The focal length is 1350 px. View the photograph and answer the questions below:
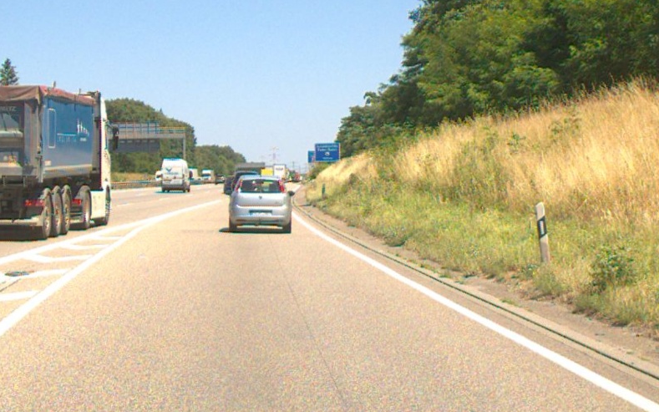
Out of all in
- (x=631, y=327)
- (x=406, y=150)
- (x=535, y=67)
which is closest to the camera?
(x=631, y=327)

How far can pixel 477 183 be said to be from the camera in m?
30.6

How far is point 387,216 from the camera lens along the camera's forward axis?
3508cm

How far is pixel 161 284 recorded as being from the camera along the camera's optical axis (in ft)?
56.6

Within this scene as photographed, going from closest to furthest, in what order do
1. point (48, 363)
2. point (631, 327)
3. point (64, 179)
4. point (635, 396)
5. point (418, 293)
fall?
point (635, 396)
point (48, 363)
point (631, 327)
point (418, 293)
point (64, 179)

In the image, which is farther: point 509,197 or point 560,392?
point 509,197

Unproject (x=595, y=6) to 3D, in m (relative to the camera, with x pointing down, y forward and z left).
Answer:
(-5.74, 40.88, -8.00)

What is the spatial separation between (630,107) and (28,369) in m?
17.8

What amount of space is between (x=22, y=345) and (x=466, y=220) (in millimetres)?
15884

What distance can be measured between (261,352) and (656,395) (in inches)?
132

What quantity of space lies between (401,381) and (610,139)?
15688 millimetres

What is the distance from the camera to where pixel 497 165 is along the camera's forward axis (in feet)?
99.9

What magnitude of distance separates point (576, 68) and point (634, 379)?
35028 millimetres

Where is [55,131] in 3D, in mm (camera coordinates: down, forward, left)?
(-1654, 31120, 6373)

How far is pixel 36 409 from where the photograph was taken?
8371 mm

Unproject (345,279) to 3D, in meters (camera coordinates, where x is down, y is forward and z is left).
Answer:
(0.95, 18.44, -0.21)

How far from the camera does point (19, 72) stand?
28281 millimetres

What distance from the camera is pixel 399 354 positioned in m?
11.1

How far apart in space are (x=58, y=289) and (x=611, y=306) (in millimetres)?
6539

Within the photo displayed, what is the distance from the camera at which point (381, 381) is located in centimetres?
972

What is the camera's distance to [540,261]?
61.0ft

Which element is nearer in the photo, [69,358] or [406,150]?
[69,358]

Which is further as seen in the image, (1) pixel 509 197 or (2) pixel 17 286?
(1) pixel 509 197
